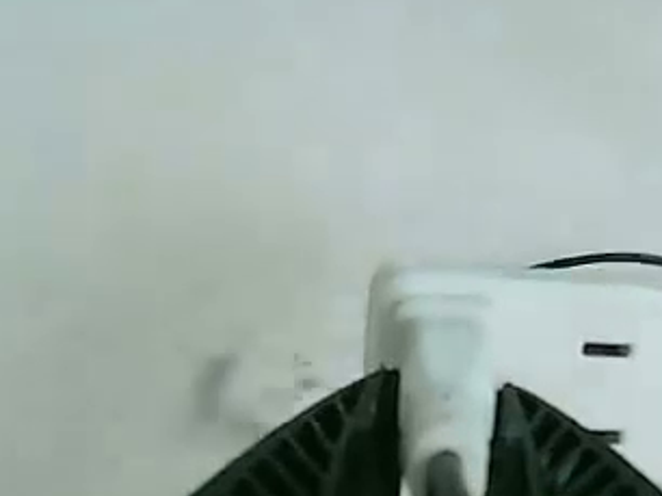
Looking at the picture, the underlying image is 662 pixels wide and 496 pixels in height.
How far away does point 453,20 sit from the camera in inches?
15.71

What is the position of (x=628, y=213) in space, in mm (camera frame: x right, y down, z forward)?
(109, -13, 349)

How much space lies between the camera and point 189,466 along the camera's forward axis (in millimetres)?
305

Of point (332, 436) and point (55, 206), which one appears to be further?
point (55, 206)

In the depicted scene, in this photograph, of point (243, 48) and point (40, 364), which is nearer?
point (40, 364)

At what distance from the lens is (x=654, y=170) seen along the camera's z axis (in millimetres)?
359

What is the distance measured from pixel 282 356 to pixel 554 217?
0.12 m

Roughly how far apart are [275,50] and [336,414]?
28.3 centimetres

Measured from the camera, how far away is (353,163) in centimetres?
36.3

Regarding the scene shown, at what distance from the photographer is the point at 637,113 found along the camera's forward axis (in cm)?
37.3

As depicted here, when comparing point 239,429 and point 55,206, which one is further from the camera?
point 55,206

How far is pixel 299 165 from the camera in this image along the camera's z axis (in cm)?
36.3

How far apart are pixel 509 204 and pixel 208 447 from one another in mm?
135

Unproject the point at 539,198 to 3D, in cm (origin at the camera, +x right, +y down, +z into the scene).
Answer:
(7.6, -1.9, 35.3)

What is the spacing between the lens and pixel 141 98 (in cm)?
37.9

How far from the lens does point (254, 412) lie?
0.29m

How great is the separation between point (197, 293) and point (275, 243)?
0.03 m
